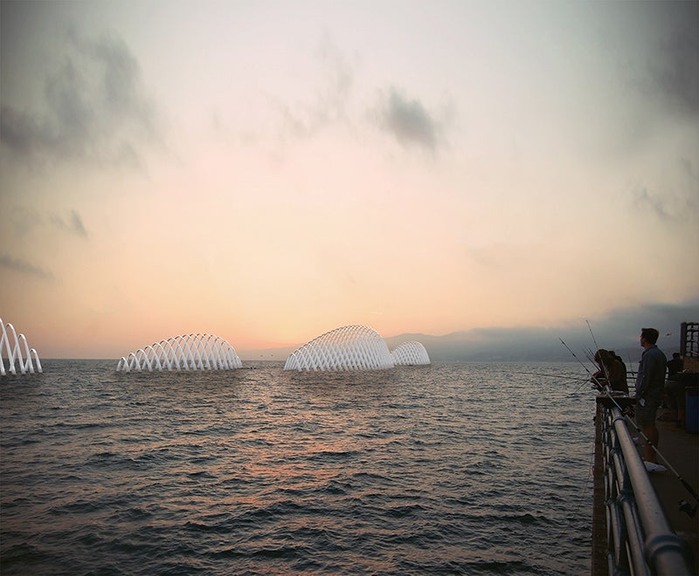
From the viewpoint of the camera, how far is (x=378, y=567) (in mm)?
9578

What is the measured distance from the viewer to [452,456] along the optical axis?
64.0ft

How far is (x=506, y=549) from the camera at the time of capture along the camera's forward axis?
34.8ft

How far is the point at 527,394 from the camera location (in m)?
54.0

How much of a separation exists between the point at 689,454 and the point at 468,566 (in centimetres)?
490

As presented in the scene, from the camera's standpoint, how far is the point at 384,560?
32.5 feet

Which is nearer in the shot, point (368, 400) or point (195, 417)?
point (195, 417)

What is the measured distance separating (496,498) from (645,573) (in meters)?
13.4

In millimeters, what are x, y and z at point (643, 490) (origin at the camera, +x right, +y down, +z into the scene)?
(1532, 1054, 2395)

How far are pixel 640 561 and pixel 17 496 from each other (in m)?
17.0

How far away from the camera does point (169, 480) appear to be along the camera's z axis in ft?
51.5

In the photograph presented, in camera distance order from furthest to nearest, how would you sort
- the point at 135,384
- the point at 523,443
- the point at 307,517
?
1. the point at 135,384
2. the point at 523,443
3. the point at 307,517

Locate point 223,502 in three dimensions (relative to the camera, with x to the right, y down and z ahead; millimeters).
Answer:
(-3713, 6308, 13516)

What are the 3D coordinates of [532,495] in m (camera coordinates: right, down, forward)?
(5.80, 6.57, 14.56)

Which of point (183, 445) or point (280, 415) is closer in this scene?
point (183, 445)

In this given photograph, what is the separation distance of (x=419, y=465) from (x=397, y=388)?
127 feet

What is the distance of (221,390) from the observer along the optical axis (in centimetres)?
5222

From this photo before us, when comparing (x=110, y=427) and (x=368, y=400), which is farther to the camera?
(x=368, y=400)

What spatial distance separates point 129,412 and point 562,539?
3009 centimetres

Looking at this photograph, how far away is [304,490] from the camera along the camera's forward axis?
48.2 ft

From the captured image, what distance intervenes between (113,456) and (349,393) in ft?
104

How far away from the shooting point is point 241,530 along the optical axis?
11477mm

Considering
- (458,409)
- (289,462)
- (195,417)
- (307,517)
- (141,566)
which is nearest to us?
(141,566)
